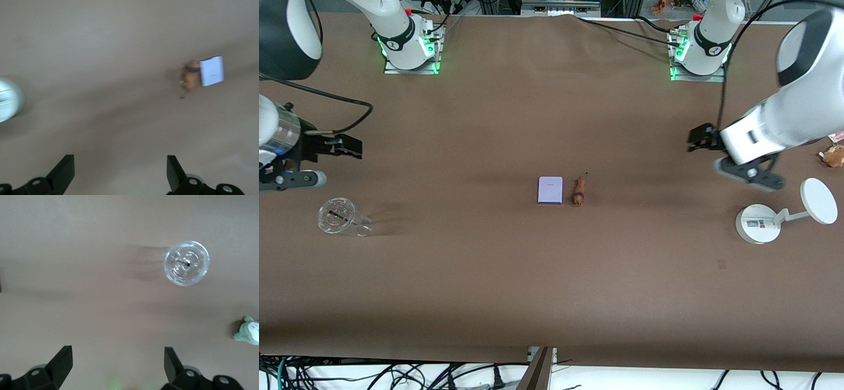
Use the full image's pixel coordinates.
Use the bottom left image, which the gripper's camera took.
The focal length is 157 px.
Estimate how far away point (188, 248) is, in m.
0.331
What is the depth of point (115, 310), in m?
0.533
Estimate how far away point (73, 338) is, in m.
0.566
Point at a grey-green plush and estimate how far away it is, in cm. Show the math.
Pixel: (249, 331)
Edge pixels: (246, 341), (252, 318)
Size in the image = sqrt((252 - 246)^2 + (341 - 318)^2) = 24 px
Physical size: about 8.3 cm
Distance from the camera = focal length * physical size / size in the image = 157 * 8.3 / 24 = 54.3 cm
